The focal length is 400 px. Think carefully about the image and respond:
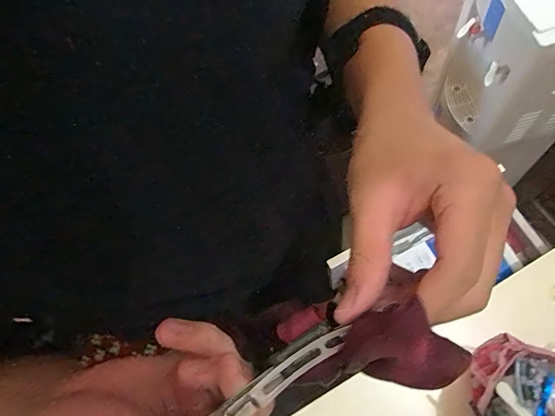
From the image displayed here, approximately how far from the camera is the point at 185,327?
0.691 feet

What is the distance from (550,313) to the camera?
50.1 centimetres

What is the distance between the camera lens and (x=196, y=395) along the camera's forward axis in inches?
8.88

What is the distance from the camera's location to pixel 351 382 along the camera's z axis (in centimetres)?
53.4

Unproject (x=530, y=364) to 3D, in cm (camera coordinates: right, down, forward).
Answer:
(29.4, 18.3, 41.2)

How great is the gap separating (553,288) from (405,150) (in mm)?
489

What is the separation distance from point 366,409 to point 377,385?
1.31 inches

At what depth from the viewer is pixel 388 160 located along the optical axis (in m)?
0.186

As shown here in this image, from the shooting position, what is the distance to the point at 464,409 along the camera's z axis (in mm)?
461

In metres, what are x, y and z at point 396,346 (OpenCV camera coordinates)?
(0.046, 0.053, 0.144)

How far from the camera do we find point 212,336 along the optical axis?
212mm

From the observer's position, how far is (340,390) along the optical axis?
529 mm

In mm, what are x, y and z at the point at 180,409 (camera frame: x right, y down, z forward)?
(-51, 111, 225)

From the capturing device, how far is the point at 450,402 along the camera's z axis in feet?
1.546
